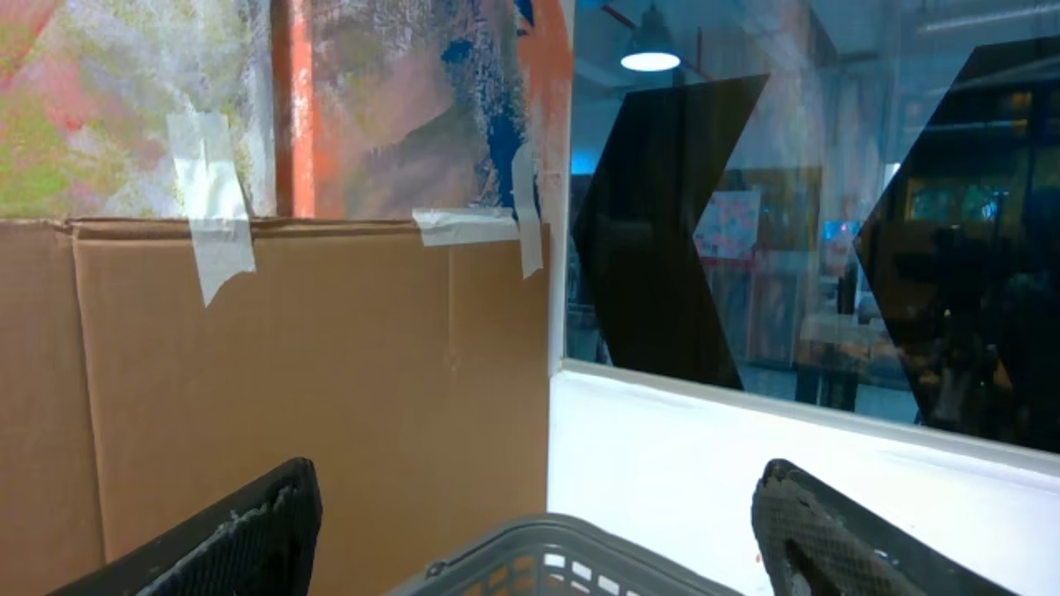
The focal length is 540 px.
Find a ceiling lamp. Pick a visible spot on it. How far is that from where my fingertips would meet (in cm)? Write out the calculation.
Where the fingertips would meet: at (528, 488), depth: about 9.5 cm
Ceiling lamp: at (650, 57), depth: about 79.1 cm
Ahead = object depth - fingertip depth = 79.1 - 9.5 = 69.6 cm
Right of the fingertips: about 17.2 cm
Down from the fingertips: about -39.0 cm
Straight-line distance = sqrt(ahead^2 + right^2 + down^2) = sqrt(69.6^2 + 17.2^2 + (-39.0)^2) = 81.6 cm
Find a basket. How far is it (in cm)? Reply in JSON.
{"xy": [550, 555], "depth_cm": 60.2}
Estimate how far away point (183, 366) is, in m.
0.458
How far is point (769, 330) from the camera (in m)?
0.723
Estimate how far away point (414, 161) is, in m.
0.637
